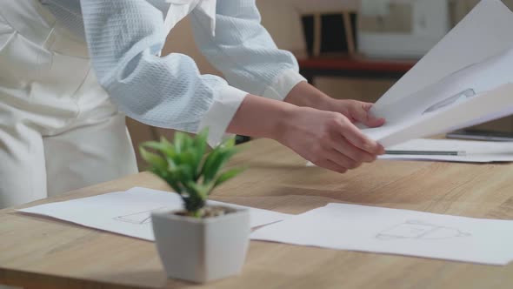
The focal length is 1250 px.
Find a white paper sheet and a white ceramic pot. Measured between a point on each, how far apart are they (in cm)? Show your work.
White paper sheet: pixel (130, 211), depth ~ 126.0 cm
White ceramic pot: pixel (202, 245), depth ~ 101.8 cm
Offset in the image plane ~ 8.4 cm
Depth offset = 126.0 - 101.8 = 24.2 cm
Straight-line distance = sqrt(offset in the image plane**2 + depth offset**2) = sqrt(8.4**2 + 24.2**2) = 25.6 cm
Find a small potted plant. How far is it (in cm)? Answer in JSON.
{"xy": [197, 220], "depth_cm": 101.1}
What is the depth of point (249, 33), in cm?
167.9
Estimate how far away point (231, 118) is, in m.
1.327
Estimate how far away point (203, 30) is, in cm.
168.8
